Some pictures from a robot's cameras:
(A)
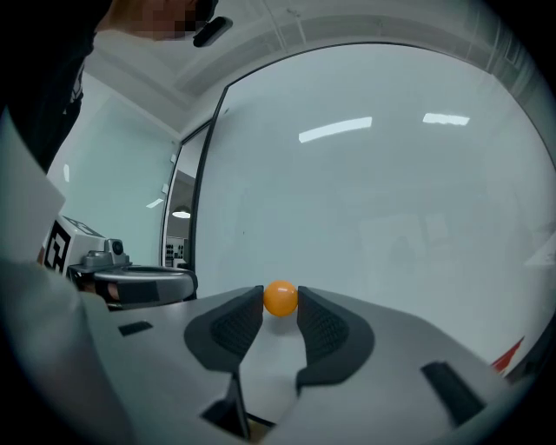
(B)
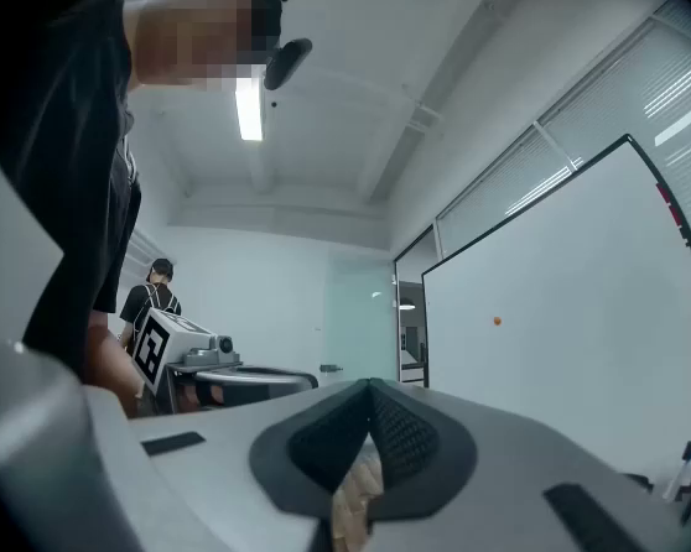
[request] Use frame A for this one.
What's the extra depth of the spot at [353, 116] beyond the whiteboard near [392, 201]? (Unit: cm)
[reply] 2.8cm
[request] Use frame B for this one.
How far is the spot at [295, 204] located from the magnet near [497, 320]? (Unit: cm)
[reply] 275.7cm
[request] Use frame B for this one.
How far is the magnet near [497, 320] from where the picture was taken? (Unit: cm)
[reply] 57.4cm
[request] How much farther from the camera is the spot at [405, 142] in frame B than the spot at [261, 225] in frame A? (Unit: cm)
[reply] 178.9cm
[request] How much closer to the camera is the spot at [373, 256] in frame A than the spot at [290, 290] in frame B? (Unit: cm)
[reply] 201.8cm
